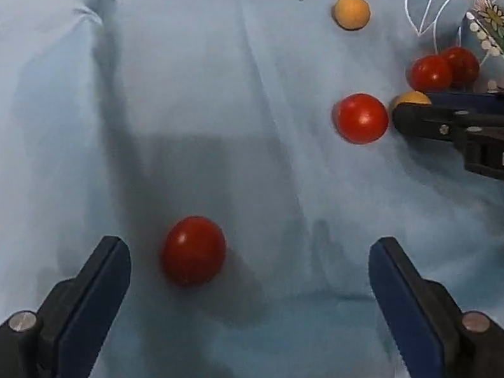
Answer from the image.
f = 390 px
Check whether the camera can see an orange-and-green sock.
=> nope
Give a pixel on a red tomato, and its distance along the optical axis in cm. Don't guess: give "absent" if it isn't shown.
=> (193, 250), 14.8 cm
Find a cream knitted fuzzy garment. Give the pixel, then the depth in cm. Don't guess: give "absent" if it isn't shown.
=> absent
